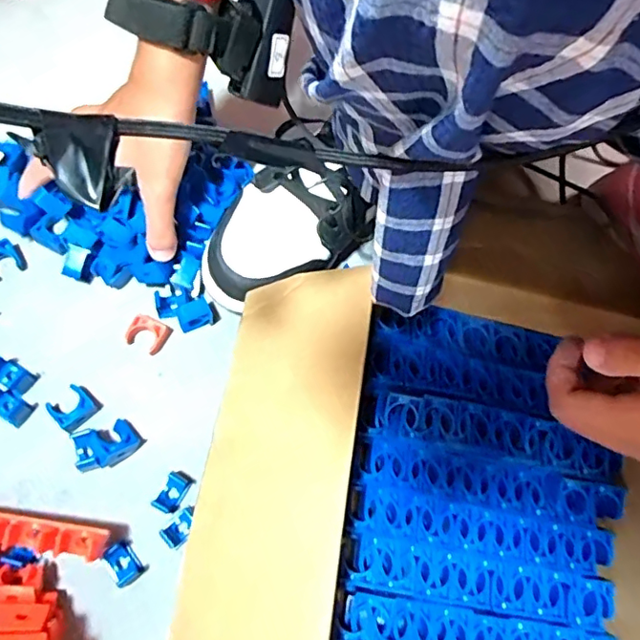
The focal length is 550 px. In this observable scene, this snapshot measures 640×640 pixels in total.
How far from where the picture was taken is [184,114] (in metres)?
0.342

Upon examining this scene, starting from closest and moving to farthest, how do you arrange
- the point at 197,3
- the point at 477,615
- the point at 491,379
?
1. the point at 197,3
2. the point at 477,615
3. the point at 491,379

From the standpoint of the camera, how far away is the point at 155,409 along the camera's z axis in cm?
39.9

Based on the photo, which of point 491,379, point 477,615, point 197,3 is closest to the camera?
point 197,3

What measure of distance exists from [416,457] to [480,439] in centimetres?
4.4

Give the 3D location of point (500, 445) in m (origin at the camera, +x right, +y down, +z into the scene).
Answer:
(0.123, 0.086, 0.374)

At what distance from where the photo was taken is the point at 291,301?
374 millimetres

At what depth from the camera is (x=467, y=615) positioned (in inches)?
13.61

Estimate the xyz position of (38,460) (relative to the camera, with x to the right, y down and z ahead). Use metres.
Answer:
(-0.190, 0.095, 0.369)

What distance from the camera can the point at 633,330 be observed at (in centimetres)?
36.8

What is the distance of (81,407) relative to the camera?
1.234 feet

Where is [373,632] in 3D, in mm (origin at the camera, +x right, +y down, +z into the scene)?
(33, 191, 334)

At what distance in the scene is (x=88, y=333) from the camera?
410 millimetres

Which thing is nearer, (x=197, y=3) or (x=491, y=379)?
(x=197, y=3)

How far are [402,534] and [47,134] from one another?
0.314 metres

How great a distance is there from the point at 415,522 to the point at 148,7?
1.155 ft

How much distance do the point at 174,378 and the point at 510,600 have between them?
0.902ft

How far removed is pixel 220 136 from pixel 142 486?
0.278m

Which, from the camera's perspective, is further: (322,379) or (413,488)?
(413,488)

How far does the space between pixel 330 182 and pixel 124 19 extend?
165mm

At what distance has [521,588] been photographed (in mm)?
356

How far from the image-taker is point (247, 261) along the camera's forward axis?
1.864ft
